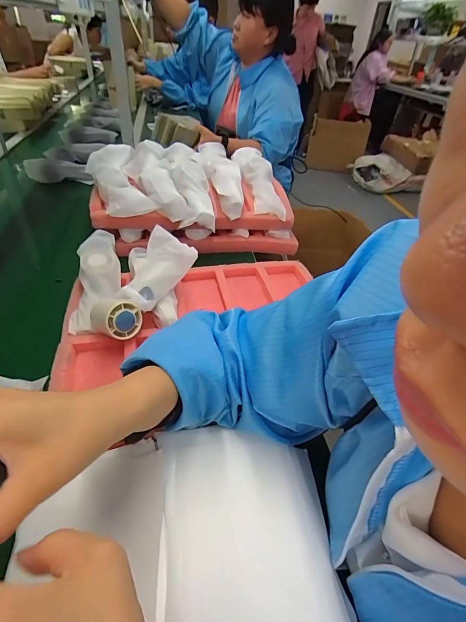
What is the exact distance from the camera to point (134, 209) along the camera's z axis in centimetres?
61.5

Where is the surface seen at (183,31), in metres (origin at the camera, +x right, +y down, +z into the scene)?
(-0.172, -0.975, 1.169)

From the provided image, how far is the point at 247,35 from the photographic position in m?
1.082

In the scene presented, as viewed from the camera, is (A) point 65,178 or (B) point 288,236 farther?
(A) point 65,178

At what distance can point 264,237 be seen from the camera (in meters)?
0.740

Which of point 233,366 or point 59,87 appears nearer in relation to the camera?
point 233,366

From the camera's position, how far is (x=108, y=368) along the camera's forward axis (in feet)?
1.506

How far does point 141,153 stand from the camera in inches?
30.70

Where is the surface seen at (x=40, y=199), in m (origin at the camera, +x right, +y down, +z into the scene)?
(-0.544, -0.314, 0.946)

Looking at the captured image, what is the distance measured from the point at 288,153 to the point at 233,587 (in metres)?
1.364

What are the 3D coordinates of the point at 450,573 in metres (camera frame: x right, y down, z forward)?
(0.116, 0.139, 0.177)

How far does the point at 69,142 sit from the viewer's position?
110.1 centimetres

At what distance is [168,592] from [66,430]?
0.161 meters

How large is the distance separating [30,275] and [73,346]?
0.388m

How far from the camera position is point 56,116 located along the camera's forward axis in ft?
5.196

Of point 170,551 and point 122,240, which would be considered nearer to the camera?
point 170,551

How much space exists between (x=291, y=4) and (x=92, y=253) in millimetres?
1154

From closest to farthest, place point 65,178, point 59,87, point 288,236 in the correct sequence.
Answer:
1. point 288,236
2. point 65,178
3. point 59,87

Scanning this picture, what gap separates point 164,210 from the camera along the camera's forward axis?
0.630 metres

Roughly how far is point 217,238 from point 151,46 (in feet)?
6.504

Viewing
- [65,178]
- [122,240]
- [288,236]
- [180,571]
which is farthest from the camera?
[65,178]

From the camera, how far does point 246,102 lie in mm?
1206

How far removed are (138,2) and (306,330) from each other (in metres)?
1.476
